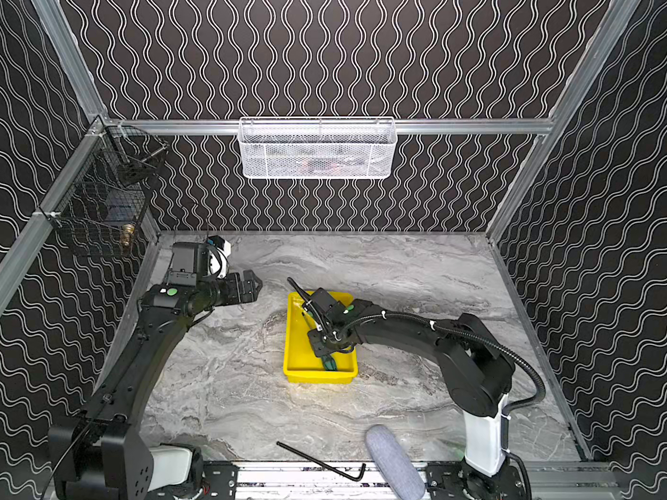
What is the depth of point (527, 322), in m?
1.071
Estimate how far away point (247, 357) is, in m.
0.950
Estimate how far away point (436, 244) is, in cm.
120.2
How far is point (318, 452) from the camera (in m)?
0.803
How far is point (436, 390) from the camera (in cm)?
89.2
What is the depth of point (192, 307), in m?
0.578
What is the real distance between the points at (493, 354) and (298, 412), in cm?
49.3
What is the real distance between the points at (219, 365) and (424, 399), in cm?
52.6
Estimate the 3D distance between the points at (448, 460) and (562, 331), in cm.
46.0
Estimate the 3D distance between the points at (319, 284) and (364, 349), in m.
0.244
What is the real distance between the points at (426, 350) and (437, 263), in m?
0.673
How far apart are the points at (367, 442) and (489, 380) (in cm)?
38.8
